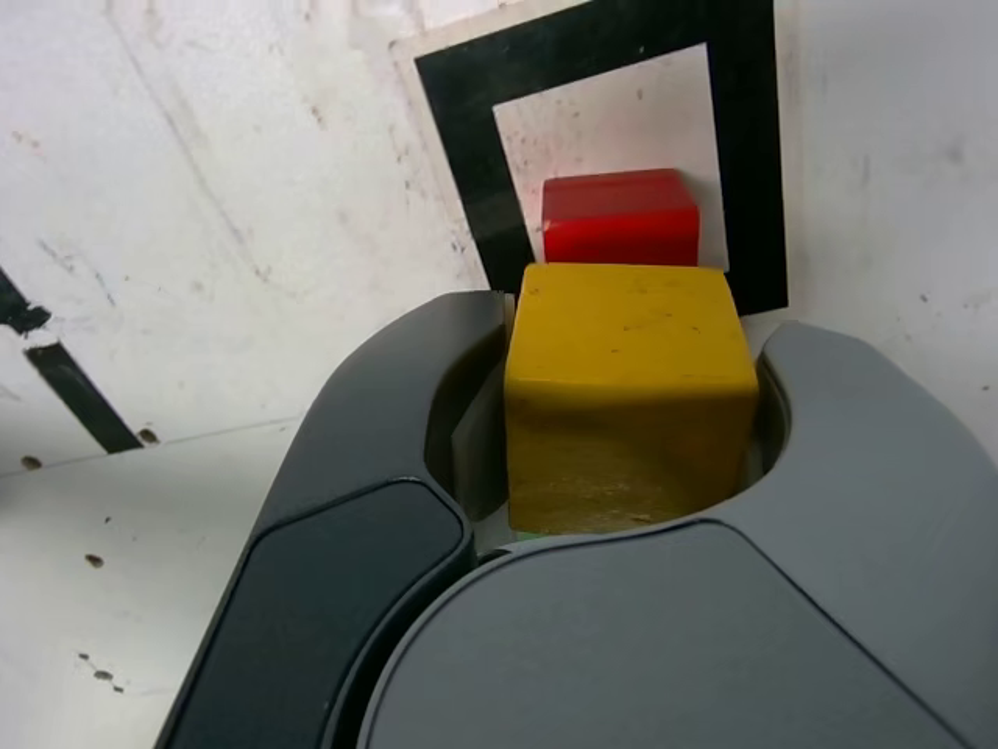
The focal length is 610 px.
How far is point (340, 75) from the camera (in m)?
0.176
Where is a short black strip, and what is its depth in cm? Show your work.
Position in the image: (53, 362)
Edges: (41, 347), (124, 450)
Size in pixels = sqrt((124 - 41)^2 + (450 - 347)^2) = 132 px
True size ≈ 5.5 cm
Distance = focal length * true size / size in pixels = 610 * 5.5 / 132 = 25.4 cm
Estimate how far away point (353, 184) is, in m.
0.194
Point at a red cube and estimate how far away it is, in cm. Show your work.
Position in the image: (629, 217)
Edges: (543, 213), (698, 218)
Size in pixels = sqrt((698 - 543)^2 + (218 - 213)^2) = 155 px
True size ≈ 4.0 cm
Distance = focal length * true size / size in pixels = 610 * 4.0 / 155 = 15.7 cm
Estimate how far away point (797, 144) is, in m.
0.178
